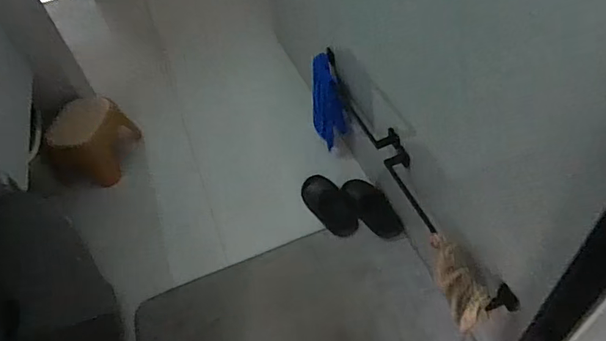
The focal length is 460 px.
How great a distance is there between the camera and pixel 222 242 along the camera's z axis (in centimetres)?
148.0

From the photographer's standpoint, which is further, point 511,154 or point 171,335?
point 171,335

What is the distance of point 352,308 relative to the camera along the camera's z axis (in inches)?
49.12

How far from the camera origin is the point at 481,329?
1140 mm

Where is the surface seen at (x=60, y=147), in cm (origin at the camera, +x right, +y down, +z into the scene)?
(-83.8, -7.9, 157.4)

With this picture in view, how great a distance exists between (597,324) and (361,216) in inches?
30.51

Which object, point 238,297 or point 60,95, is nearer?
point 238,297

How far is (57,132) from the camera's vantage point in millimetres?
1562

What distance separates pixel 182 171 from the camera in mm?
1727

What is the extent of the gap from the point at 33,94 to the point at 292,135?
910mm

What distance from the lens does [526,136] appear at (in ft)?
2.509

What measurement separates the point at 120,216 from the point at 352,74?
99.9cm

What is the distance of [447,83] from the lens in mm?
1015

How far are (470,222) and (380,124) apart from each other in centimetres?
47.5

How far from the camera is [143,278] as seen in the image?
5.505ft

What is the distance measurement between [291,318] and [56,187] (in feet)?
3.257

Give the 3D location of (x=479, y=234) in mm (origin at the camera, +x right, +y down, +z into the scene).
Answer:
(388, 140, 1013)

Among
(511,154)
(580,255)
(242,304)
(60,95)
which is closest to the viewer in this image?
(580,255)

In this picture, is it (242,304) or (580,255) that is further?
(242,304)

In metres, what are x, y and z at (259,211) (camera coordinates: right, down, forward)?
(-0.149, 0.138, 1.556)

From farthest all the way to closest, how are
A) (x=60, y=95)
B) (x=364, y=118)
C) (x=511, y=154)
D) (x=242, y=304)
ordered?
1. (x=60, y=95)
2. (x=364, y=118)
3. (x=242, y=304)
4. (x=511, y=154)

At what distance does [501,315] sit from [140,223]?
1273 millimetres

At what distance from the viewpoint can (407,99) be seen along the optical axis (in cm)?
119.7
